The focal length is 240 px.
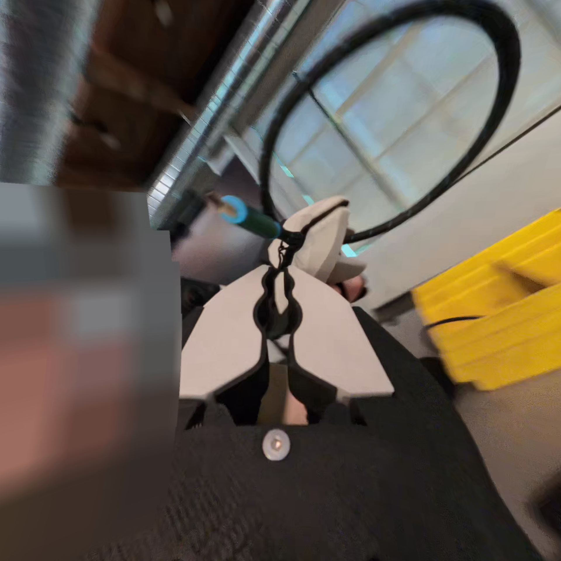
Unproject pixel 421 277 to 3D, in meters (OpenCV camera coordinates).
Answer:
(1.567, -0.037, 2.615)

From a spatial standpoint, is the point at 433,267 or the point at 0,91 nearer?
the point at 0,91

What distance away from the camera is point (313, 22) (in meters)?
2.32

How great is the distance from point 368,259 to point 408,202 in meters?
0.73

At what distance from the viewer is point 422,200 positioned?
0.508 feet

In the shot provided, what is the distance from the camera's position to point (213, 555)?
0.04 m

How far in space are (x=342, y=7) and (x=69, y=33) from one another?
2414 mm

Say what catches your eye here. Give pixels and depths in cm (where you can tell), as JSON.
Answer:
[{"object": "plug", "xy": [255, 220], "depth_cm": 10.6}, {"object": "yellow bin", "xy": [500, 303]}, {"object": "tie", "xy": [282, 255]}]

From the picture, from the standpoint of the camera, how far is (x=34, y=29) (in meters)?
1.15

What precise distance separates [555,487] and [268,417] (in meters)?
0.31

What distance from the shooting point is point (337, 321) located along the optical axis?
8.8cm

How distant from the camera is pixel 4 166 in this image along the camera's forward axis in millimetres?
1554

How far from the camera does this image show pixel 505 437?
259mm

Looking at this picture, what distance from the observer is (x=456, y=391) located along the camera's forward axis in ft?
1.14

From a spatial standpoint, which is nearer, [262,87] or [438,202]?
[438,202]

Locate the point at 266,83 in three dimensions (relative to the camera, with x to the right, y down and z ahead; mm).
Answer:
(-151, -2191, 2620)

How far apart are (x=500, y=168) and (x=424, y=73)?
1.12m

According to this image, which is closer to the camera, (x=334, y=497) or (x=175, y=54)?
(x=334, y=497)
